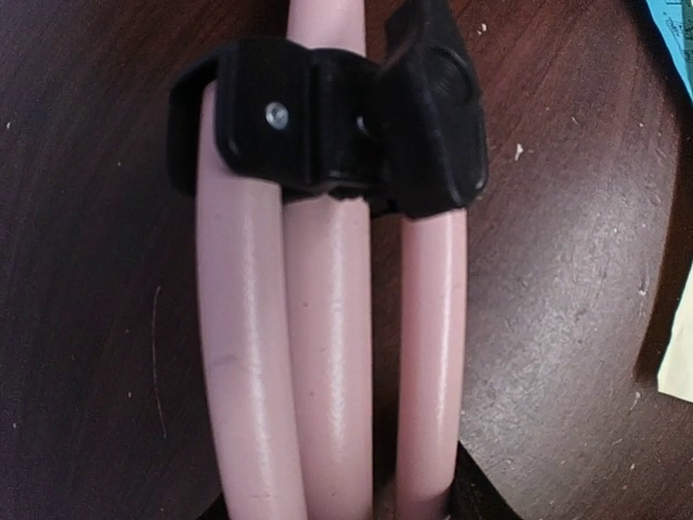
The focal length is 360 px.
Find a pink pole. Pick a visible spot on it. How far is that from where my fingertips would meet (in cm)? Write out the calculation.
Where the fingertips would meet: pixel (360, 456), depth ≈ 9.3 cm
Pink pole: pixel (434, 243), depth ≈ 7.3 cm
Ahead = object depth - fingertip depth = 7.3 - 9.3 = -2.0 cm
Right of the fingertips ≈ 1.5 cm
Down from the fingertips ≈ -5.8 cm
Total distance = √(ahead² + right² + down²) = √((-2.0)² + 1.5² + (-5.8)²) = 6.3 cm
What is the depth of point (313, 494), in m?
0.072
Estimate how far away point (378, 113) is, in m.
0.058
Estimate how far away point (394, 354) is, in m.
0.107
